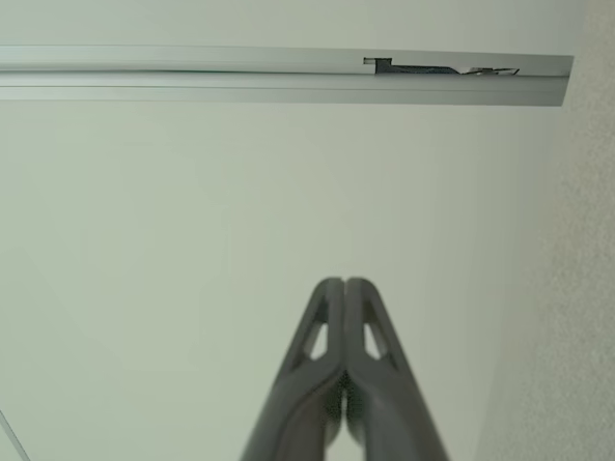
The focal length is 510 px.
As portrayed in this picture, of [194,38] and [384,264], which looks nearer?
[194,38]

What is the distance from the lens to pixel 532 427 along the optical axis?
14.04 inches

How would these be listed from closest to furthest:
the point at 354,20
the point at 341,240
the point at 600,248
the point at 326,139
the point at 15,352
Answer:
the point at 600,248
the point at 354,20
the point at 326,139
the point at 341,240
the point at 15,352

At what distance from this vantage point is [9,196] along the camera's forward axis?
79.1 cm

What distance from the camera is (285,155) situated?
28.18 inches

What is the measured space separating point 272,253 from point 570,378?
56.2cm

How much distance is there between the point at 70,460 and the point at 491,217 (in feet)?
3.543

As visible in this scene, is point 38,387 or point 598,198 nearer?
point 598,198

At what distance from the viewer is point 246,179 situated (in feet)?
2.434

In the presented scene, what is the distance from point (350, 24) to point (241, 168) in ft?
0.794

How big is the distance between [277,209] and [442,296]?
1.012 ft

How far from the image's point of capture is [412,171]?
2.328 ft

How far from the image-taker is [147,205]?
2.560 ft

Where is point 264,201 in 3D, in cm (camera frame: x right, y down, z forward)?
(-6.1, -4.3, 75.9)

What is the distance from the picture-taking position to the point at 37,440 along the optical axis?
1145 mm

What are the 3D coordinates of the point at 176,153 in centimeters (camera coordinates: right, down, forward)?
(-17.9, -10.6, 72.9)

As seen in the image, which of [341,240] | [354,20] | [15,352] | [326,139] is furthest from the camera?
[15,352]

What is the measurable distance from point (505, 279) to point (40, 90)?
714mm

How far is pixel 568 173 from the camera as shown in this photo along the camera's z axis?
32.9 cm

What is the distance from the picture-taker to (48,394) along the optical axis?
3.442ft

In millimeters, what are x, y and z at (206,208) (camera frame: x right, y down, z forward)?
(-148, -32, 773)

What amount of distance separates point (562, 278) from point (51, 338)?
916 millimetres

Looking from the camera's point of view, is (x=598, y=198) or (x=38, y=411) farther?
(x=38, y=411)
